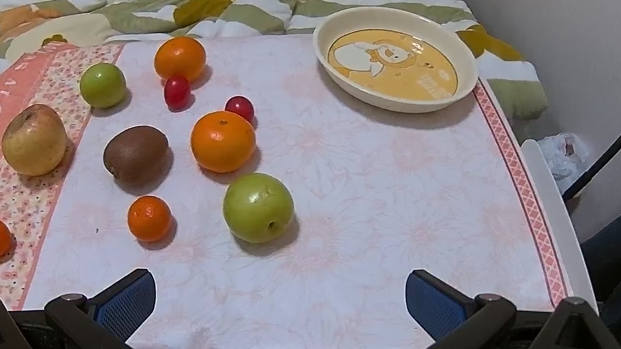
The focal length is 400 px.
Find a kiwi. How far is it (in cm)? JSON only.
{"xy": [135, 154], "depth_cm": 32.8}
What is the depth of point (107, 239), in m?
0.316
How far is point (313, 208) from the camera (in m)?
0.336
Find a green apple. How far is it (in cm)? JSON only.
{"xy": [259, 209], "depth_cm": 28.5}
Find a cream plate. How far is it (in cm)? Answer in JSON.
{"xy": [399, 61], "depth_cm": 45.8}
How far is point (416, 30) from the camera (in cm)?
48.6
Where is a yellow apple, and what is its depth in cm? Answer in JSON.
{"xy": [36, 137], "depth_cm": 31.9}
